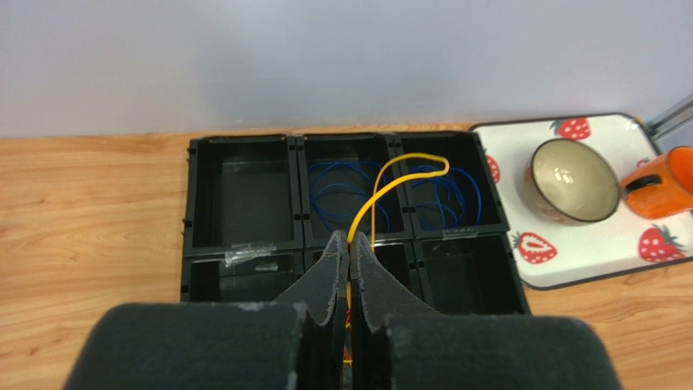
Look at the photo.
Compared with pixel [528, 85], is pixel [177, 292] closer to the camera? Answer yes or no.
Yes.
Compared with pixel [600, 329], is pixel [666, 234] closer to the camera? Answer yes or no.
No.
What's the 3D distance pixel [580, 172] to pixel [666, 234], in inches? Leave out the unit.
7.1
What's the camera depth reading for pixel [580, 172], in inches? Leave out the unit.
20.1
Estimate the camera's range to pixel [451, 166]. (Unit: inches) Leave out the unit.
20.7
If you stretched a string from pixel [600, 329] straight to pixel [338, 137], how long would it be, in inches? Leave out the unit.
17.2
